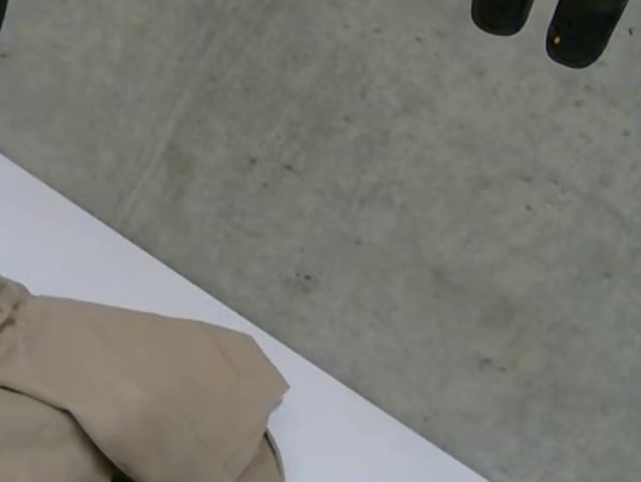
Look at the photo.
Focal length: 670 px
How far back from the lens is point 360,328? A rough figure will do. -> about 72 centimeters
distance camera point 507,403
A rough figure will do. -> about 70 centimeters
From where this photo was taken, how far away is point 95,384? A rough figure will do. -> about 37 centimeters
